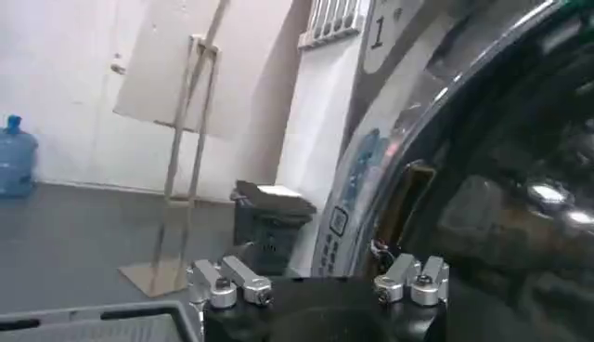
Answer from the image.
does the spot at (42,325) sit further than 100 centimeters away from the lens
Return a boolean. False
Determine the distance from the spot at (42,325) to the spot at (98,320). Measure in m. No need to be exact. 0.09 meters
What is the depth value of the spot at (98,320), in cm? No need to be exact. 66 centimeters
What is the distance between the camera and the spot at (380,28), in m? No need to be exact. 0.33 meters
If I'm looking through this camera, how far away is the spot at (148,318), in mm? 712 millimeters
